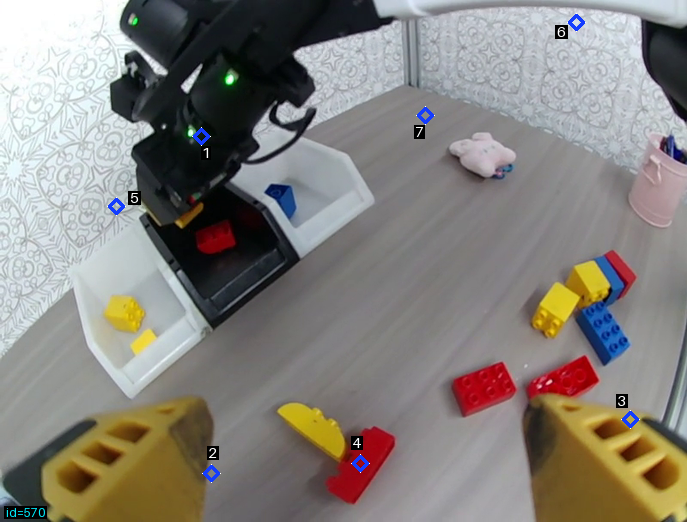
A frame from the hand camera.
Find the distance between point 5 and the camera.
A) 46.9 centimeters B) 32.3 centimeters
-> A
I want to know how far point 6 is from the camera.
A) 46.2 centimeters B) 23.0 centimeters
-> A
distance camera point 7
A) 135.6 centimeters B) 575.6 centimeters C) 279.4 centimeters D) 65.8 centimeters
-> D
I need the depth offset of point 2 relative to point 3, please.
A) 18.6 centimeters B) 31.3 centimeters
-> A
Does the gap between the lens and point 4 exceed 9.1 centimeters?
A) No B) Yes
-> B
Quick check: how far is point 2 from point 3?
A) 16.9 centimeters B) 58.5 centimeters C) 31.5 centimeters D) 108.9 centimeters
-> C
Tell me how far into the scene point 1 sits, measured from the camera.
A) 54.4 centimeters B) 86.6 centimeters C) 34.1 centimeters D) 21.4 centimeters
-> D
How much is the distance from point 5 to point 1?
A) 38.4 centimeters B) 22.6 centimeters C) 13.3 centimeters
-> A
